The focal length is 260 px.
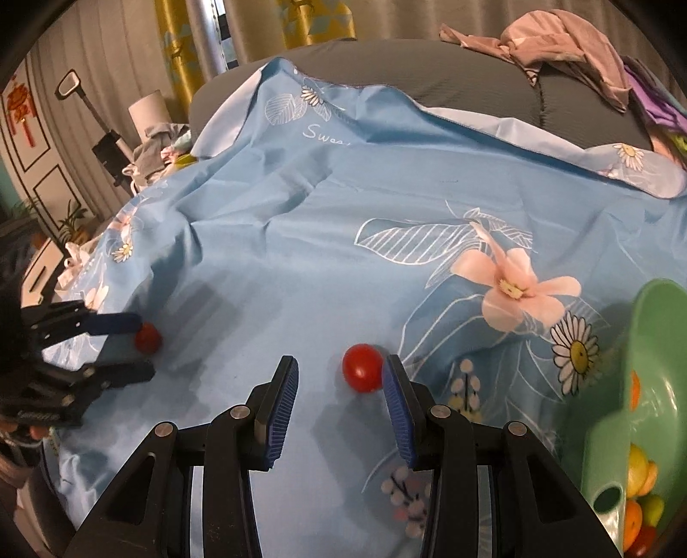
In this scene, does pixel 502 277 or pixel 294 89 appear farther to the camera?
pixel 294 89

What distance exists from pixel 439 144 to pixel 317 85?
21.5cm

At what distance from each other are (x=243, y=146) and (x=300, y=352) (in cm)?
42.1

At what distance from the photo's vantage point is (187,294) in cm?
22.7

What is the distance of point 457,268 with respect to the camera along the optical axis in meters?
0.163

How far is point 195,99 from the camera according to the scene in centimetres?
45.2

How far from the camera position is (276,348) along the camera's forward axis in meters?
0.179

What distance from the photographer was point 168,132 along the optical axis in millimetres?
513

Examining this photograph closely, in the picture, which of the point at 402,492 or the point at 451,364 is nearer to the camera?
the point at 402,492

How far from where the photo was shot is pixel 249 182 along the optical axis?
13.47 inches

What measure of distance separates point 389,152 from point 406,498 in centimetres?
40.4

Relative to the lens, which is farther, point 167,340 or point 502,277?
point 167,340

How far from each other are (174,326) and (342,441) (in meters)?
0.176

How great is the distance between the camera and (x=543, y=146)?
0.876ft

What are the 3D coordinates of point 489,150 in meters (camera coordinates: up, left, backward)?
(0.229, -0.234, -0.328)

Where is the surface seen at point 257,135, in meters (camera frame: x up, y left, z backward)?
(0.275, 0.147, -0.382)

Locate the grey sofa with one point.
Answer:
(430, 73)

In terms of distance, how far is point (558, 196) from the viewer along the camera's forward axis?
239 mm

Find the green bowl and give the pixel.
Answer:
(653, 344)
